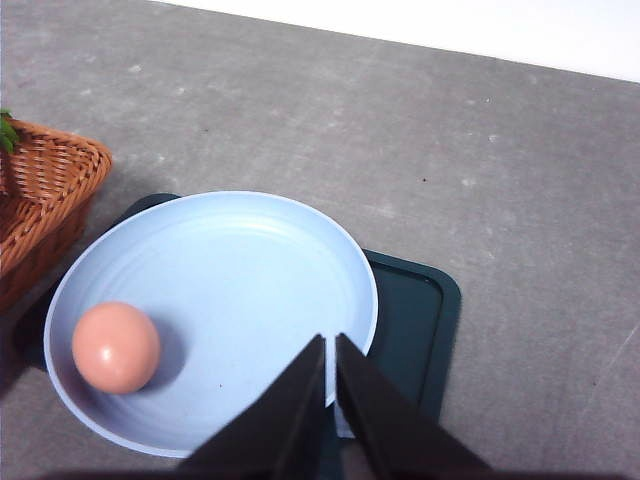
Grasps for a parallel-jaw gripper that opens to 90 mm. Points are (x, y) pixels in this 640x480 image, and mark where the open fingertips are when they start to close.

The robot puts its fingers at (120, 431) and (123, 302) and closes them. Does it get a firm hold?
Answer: Yes

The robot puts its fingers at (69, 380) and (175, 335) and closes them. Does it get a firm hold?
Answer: Yes

